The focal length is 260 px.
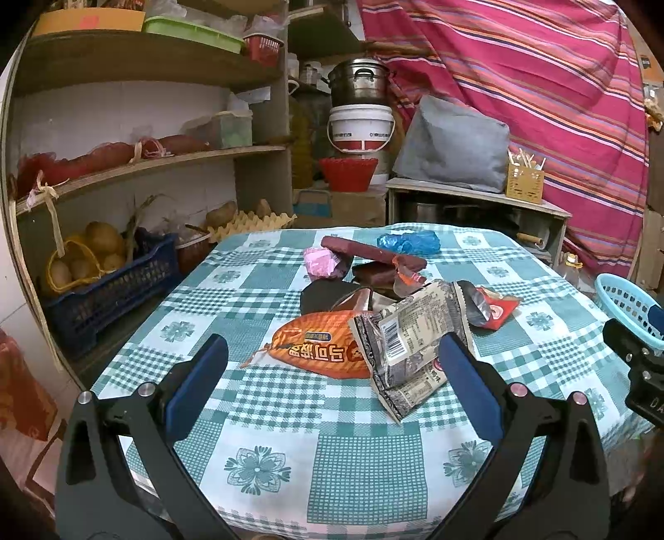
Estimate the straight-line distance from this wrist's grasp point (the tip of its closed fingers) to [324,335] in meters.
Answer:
0.09

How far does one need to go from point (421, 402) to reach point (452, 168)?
95.0cm

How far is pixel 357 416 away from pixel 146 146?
0.67 metres

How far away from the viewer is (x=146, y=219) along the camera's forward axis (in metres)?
0.60

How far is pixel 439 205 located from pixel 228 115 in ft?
2.83

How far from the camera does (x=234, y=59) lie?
1.700ft

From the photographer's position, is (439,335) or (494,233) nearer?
(439,335)

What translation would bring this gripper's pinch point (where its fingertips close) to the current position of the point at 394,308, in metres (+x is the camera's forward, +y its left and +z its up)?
(0.060, -0.048, 0.001)

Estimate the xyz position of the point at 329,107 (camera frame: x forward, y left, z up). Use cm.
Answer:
(113.2, 1.1, 79.9)

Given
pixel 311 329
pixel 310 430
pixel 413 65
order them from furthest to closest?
pixel 413 65 → pixel 311 329 → pixel 310 430

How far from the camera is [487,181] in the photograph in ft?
2.72

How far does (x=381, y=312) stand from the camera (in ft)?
0.61

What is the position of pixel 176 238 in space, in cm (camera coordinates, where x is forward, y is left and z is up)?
(55.3, 38.5, 6.4)

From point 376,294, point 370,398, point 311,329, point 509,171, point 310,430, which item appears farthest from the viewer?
point 509,171

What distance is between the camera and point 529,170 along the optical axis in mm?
696

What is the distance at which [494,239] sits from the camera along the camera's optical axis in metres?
0.53

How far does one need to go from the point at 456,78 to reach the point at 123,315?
1.56 m

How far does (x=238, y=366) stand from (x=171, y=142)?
22.51 inches

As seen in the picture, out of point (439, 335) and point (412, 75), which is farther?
point (412, 75)

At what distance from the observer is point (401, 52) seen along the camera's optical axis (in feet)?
3.16

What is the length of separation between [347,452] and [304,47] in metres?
1.49

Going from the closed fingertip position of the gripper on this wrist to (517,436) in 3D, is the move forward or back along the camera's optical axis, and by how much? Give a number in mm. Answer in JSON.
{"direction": "back", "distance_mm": 88}

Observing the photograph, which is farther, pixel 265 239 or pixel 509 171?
pixel 509 171

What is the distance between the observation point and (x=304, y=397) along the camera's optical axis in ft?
0.67

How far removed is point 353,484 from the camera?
126 mm

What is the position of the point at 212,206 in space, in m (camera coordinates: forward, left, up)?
(0.886, 0.455, 0.222)

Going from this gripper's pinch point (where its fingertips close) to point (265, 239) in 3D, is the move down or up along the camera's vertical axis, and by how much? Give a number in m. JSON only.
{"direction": "up", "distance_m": 0.089}
